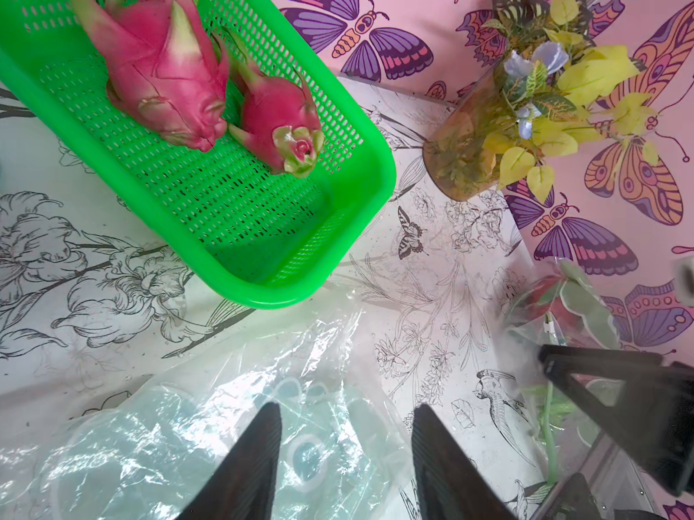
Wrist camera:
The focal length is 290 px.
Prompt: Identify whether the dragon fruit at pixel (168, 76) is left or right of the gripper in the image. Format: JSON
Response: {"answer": "left"}

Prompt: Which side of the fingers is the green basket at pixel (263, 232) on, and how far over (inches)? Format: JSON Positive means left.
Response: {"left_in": 4.0}

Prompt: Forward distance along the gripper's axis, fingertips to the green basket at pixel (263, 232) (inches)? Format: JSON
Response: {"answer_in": 10.1}

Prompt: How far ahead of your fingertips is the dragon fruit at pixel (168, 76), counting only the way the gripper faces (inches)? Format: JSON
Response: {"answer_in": 8.9}

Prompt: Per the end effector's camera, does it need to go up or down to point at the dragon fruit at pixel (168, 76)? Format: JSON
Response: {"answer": "up"}

